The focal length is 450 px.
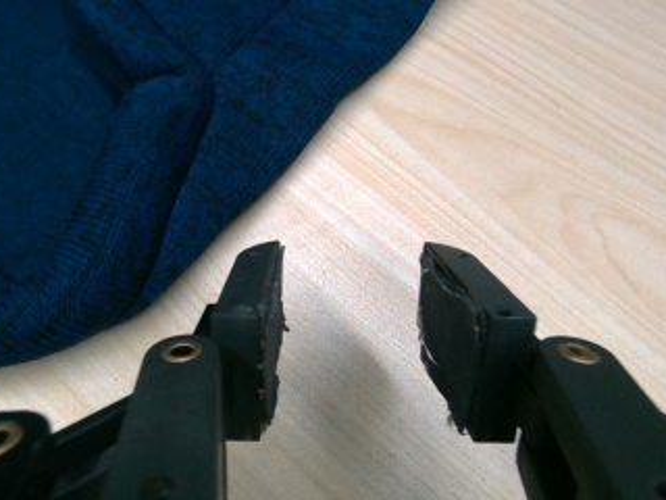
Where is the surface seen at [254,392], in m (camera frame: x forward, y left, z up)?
(0.073, 0.013, -0.023)

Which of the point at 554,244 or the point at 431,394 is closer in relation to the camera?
the point at 431,394

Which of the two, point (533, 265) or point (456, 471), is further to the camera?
point (533, 265)

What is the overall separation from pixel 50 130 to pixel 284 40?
0.088 meters

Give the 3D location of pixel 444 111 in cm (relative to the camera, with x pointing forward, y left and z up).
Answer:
(17.6, -4.3, 5.3)

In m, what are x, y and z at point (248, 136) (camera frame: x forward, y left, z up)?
(0.149, 0.028, 0.038)

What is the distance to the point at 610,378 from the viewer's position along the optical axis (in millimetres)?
64

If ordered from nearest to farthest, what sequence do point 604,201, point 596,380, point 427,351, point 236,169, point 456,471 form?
1. point 596,380
2. point 427,351
3. point 456,471
4. point 236,169
5. point 604,201

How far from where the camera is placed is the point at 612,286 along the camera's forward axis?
15.1cm

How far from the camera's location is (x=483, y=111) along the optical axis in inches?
7.08

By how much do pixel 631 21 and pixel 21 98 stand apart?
0.271 metres

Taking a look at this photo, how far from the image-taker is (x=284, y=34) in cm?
17.1

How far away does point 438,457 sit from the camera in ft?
0.382

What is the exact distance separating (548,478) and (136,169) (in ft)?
0.405

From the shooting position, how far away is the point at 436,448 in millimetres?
117

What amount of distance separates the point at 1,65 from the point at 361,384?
159mm

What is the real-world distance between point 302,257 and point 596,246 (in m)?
0.101

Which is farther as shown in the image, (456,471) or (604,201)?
(604,201)

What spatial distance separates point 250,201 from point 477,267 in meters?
0.078

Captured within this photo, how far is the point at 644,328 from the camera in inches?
5.72

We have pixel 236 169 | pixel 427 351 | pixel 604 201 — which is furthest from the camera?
pixel 604 201

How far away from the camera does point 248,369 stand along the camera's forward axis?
7.2 cm

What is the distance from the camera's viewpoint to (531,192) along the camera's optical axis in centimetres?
16.4
